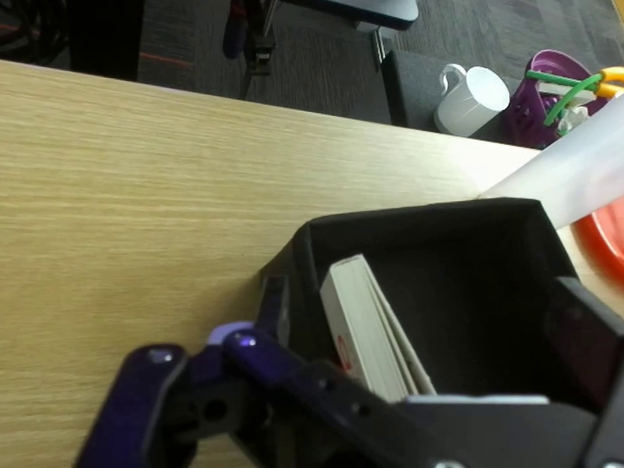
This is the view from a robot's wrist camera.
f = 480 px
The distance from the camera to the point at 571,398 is 26.8 cm.
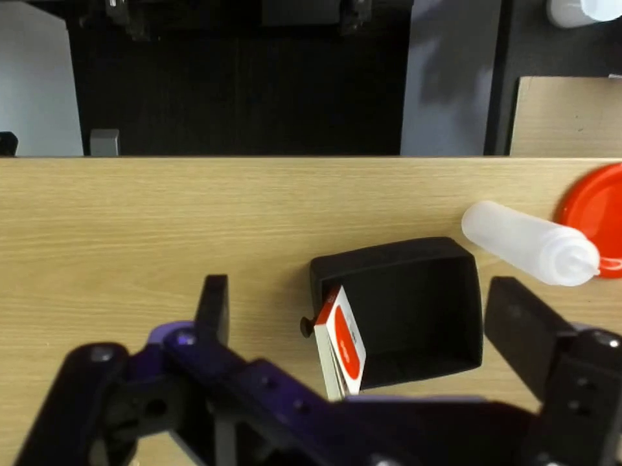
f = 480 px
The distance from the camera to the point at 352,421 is 7.9 cm.
